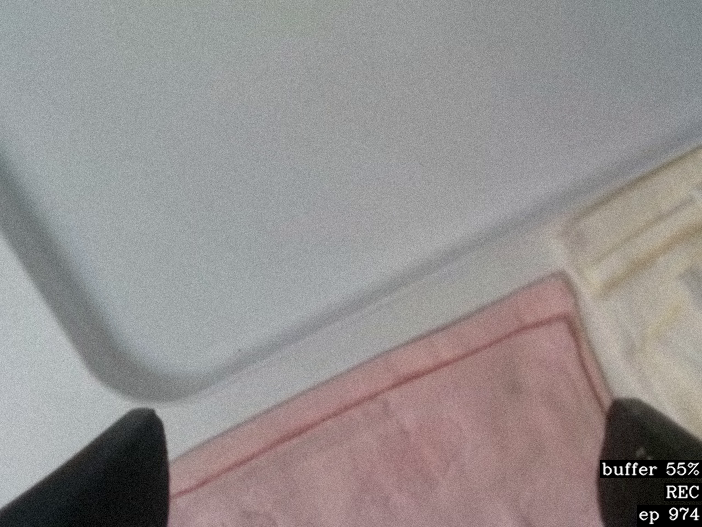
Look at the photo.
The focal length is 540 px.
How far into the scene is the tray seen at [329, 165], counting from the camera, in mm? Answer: ~227 mm
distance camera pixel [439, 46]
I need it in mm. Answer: ~218 mm
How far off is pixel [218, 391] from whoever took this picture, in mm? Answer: ~234 mm
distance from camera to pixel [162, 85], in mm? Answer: ~218 mm
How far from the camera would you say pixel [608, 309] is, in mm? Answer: ~243 mm
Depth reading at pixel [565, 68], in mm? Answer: ~222 mm
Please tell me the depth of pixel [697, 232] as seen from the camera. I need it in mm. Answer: ~232 mm
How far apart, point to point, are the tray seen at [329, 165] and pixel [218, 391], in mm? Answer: ~108 mm
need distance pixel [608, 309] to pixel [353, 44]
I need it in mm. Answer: ~160 mm
